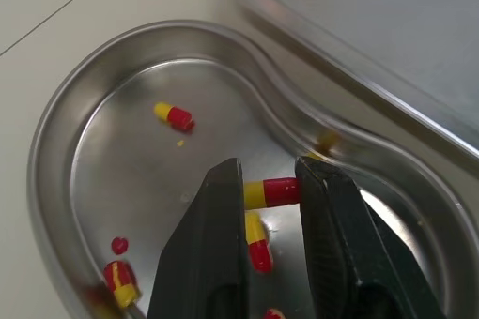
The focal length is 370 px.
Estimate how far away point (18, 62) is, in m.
0.196
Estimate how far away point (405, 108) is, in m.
0.134
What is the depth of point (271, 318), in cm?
12.6
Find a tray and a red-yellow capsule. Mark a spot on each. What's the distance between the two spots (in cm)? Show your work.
Tray: at (110, 172), depth ~ 16.2 cm
Red-yellow capsule: at (175, 115), depth ~ 16.2 cm
Gap across the image ~ 3.7 cm
Depth gap = 16.2 - 16.2 = 0.0 cm
Distance = sqrt(gap across the image**2 + depth gap**2) = sqrt(3.7**2 + 0.0**2) = 3.7 cm
